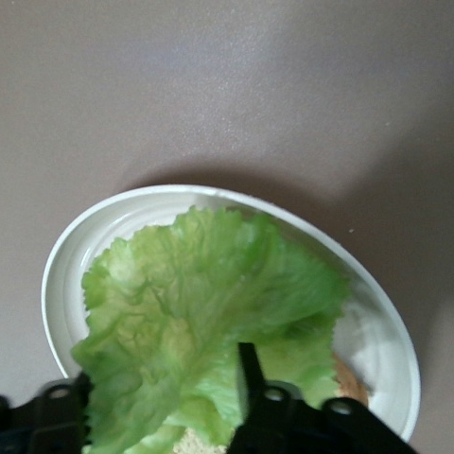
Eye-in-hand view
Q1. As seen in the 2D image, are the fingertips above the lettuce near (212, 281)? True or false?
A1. false

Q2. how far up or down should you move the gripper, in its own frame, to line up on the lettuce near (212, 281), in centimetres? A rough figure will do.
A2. up by 4 centimeters

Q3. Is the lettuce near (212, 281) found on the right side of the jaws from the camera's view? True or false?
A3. true

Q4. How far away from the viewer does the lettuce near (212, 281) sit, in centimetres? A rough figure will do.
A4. approx. 14 centimeters

